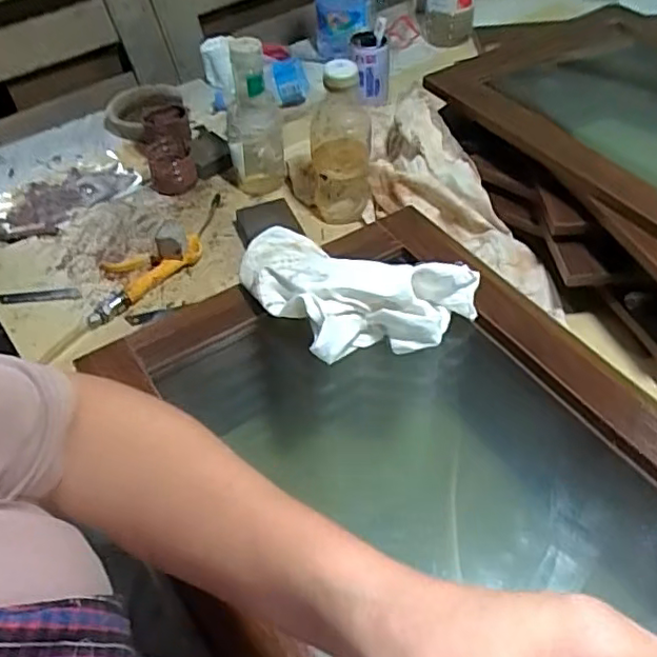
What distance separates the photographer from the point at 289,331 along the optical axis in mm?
534

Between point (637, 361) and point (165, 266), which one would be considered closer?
point (637, 361)

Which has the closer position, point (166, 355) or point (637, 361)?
point (166, 355)

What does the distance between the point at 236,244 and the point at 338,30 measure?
0.505 metres

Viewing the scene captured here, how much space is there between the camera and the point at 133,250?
33.11 inches

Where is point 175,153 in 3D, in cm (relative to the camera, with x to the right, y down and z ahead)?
(-21.9, -25.1, 91.9)

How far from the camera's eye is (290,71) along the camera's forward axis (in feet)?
3.291

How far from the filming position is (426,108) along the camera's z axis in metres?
0.797

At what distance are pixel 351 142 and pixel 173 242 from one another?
0.817 feet

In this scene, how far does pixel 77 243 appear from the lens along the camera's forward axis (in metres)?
0.856

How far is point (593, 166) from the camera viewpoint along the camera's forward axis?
2.133ft

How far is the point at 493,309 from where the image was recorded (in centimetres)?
55.3

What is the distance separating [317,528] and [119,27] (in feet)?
4.720

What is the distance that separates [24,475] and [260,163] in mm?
679

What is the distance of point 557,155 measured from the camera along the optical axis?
654 mm

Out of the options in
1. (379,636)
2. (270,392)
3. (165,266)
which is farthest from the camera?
(165,266)

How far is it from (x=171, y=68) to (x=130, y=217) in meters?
0.741

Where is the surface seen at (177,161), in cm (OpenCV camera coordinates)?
(-21.3, -23.5, 90.5)

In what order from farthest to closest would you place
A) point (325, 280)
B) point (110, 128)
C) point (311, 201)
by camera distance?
point (110, 128) > point (311, 201) > point (325, 280)

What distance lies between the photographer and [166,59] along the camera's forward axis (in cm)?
147.4

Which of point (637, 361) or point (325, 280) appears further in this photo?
point (637, 361)

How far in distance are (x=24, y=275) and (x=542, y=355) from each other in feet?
2.121

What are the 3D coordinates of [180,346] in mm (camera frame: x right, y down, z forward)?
(-123, 15, 534)
